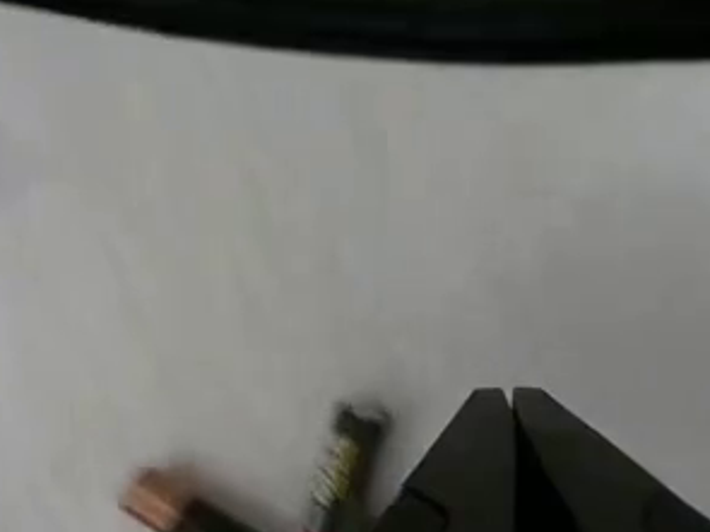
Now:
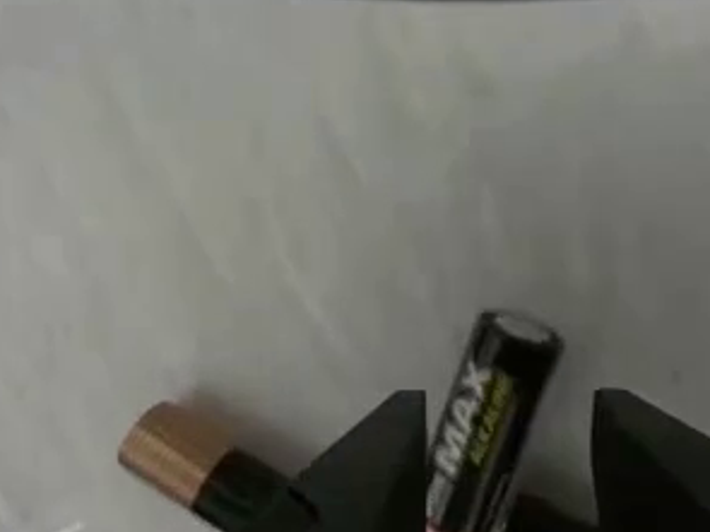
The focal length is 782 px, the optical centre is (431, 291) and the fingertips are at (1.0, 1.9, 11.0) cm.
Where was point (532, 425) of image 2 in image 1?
[376, 473]
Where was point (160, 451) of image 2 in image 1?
[149, 499]
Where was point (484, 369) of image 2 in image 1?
[342, 438]
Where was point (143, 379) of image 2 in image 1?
[129, 456]
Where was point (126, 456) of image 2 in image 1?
[124, 503]
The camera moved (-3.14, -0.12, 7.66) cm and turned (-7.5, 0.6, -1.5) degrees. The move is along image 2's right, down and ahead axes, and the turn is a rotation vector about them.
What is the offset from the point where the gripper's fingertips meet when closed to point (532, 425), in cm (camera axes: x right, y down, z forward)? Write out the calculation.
Match in image 1: (376, 473)
Lens distortion: small
With the camera's turn undone = (376, 473) rotated by (7.5, -0.6, 1.5) degrees = (366, 366)
Shift in x = 366 - 532 = -166 px
Pixels from centre = 366 - 431 = -65 px
Depth = (focal length * move right - pixels from centre * move ahead) / shift = (782 * (-3.14) - (-65) * 7.66) / (-166) = (-2455.48 - (-497.9)) / (-166) = -1957.58 / (-166) = 11.8 cm
Right of the camera = (x - centre x) * depth / focal length = (532 - 431) * 11.8 / 782 = 1.5 cm
Down from the camera = (y - centre y) * depth / focal length = (425 - 291) * 11.8 / 782 = 2.0 cm
Offset = (right, down, depth) - fingertips = (1.5, 2.0, 11.8) - (1.0, 1.9, 11.0) = (0.5, 0.1, 0.8) cm
Would closing now pinch that exact spot? maybe
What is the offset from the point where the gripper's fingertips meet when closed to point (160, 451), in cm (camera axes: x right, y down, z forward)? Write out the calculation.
Match in image 1: (149, 499)
Lens distortion: small
With the camera's turn undone = (149, 499) rotated by (7.5, -0.6, 1.5) degrees = (143, 386)
Shift in y = 386 - 451 = -65 px
Pixels from centre = 386 - 291 = 95 px
Depth = (focal length * move down - pixels from centre * move ahead) / shift = (782 * (-0.12) - 95 * 7.66) / (-65) = (-93.84 - 727.7) / (-65) = -821.54 / (-65) = 12.6 cm
Right of the camera = (x - centre x) * depth / focal length = (160 - 431) * 12.6 / 782 = -4.4 cm
Down from the camera = (y - centre y) * depth / focal length = (451 - 291) * 12.6 / 782 = 2.6 cm
Offset = (right, down, depth) - fingertips = (-4.4, 2.6, 12.6) - (1.0, 1.9, 11.0) = (-5.4, 0.7, 1.6) cm
Would closing now pinch that exact spot? no
